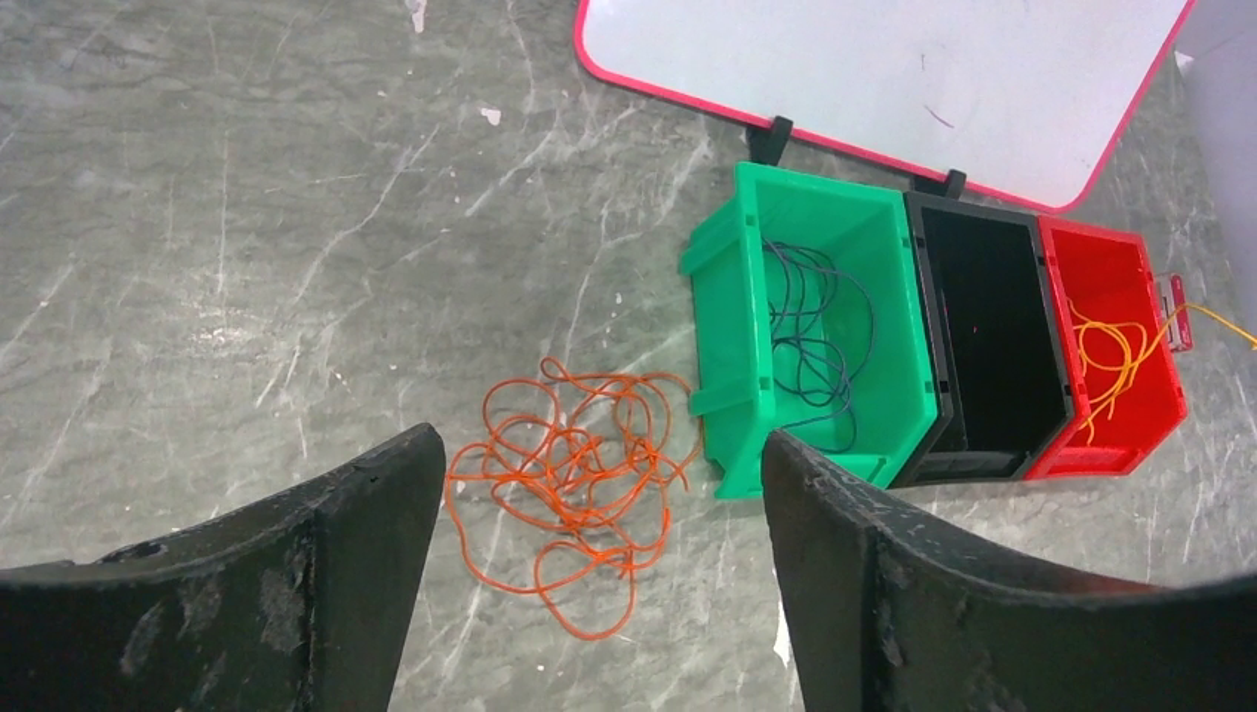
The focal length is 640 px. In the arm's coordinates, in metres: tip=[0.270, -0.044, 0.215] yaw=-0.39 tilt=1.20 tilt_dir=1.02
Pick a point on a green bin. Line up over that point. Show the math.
Green bin: pixel (839, 218)
Spot straight below the gripper: (468, 493)
Gap right in the picture ≈ 0.207 m
Gap up in the picture ≈ 0.173 m
Picture right, in the arm's axes = (cos(yaw), sin(yaw)) = (cos(-0.39), sin(-0.39)) = (0.925, -0.380)
Picture up, in the arm's axes = (-sin(yaw), cos(yaw)) = (0.380, 0.925)
Move = gap right × picture right + gap up × picture up = 0.207 × (0.925, -0.380) + 0.173 × (0.380, 0.925) = (0.257, 0.081) m
Goal = tip + move = (0.270, -0.044) + (0.257, 0.081) = (0.527, 0.037) m
Length of the move = √(0.257² + 0.081²) = 0.269 m
Lined up to begin with (within 0.02 m)? 0.269 ≥ 0.02, so no
